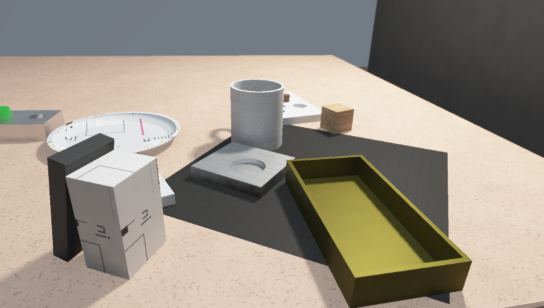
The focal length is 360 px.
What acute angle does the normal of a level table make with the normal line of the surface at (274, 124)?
90°
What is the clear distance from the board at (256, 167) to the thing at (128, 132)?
6.5 centimetres
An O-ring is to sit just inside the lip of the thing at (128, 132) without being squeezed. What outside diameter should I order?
14.6 centimetres
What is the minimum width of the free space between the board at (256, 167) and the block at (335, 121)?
12.5 centimetres
